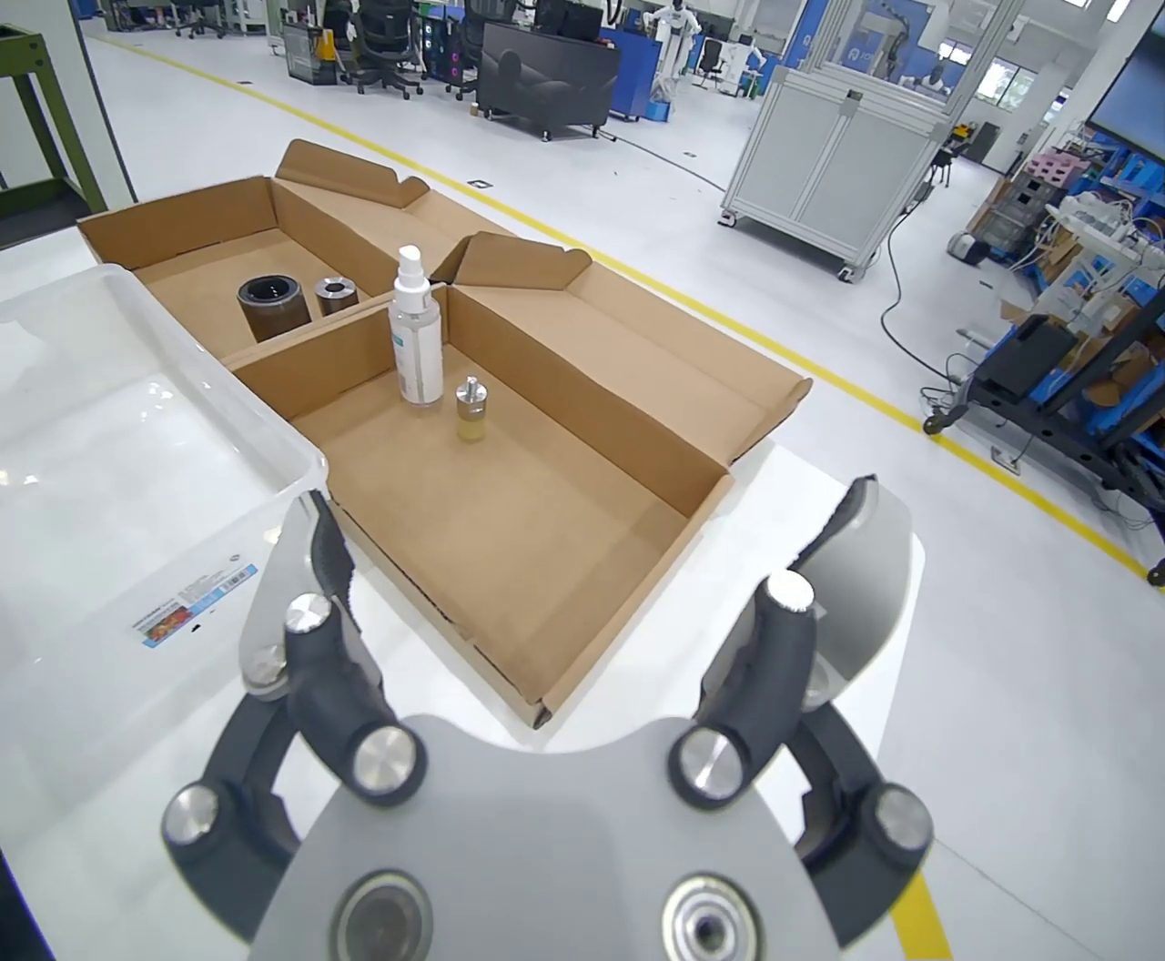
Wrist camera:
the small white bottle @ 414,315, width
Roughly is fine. around 4 cm
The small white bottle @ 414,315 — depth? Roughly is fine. around 34 cm
